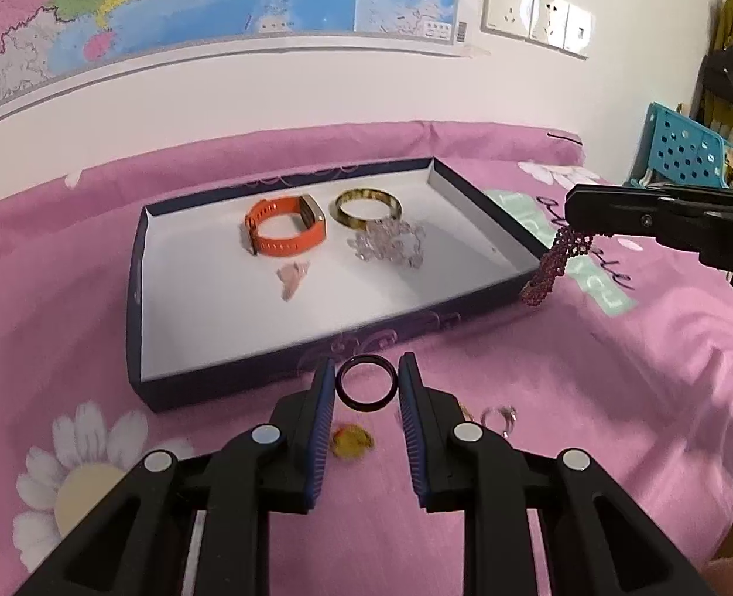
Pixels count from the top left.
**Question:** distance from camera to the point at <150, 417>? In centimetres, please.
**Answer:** 16.8

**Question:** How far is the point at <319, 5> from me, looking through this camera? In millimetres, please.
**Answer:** 284

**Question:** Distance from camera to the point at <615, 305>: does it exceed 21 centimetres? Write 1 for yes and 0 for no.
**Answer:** 1

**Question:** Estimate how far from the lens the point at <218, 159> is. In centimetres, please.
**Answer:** 34.2

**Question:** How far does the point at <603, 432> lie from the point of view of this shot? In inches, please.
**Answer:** 7.0

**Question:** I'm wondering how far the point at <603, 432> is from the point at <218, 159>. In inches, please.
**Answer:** 16.5

